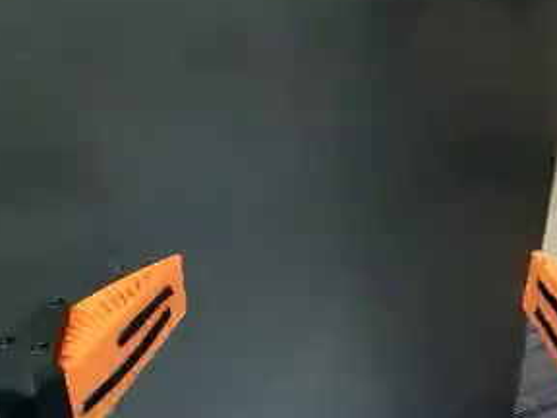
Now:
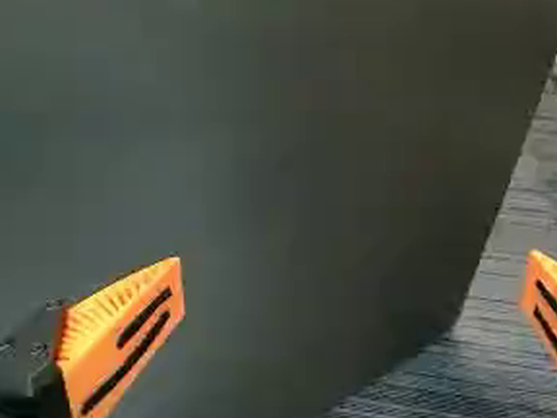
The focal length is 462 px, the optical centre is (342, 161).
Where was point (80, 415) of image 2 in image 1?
on the gripper
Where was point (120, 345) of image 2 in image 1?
on the gripper
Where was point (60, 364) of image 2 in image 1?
on the gripper
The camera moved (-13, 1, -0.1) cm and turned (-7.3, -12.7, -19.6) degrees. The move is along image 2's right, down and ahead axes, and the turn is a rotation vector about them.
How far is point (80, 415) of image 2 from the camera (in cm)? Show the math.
In image 1: it moves with the camera, so can't triangulate
Depth ~ 12.1 cm
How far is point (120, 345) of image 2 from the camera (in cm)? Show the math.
In image 1: it moves with the camera, so can't triangulate
Depth ~ 14.5 cm
